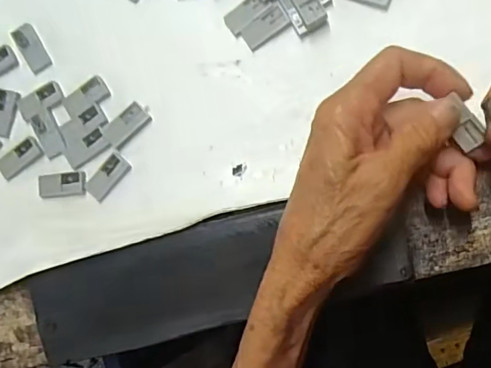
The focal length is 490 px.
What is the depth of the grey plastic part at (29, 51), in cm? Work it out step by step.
Endpoints: (19, 26), (43, 70)
Real size ≈ 3.1 cm
Apparent size = √((43 − 19)² + (70 − 26)²) = 50 px
Depth = focal length × real size / apparent size = 490 × 3.1 / 50 = 30.4 cm
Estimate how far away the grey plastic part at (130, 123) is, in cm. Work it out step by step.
Endpoints: (102, 149), (147, 111)
Real size ≈ 3.5 cm
Apparent size = √((147 − 102)² + (149 − 111)²) = 59 px
Depth = focal length × real size / apparent size = 490 × 3.5 / 59 = 29.1 cm
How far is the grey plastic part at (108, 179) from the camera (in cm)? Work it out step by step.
Endpoints: (124, 158), (90, 195)
Real size ≈ 3.0 cm
Apparent size = √((124 − 90)² + (195 − 158)²) = 50 px
Depth = focal length × real size / apparent size = 490 × 3.0 / 50 = 29.4 cm
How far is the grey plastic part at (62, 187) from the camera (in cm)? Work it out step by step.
Endpoints: (38, 187), (86, 182)
Real size ≈ 2.8 cm
Apparent size = √((86 − 38)² + (187 − 182)²) = 48 px
Depth = focal length × real size / apparent size = 490 × 2.8 / 48 = 28.6 cm
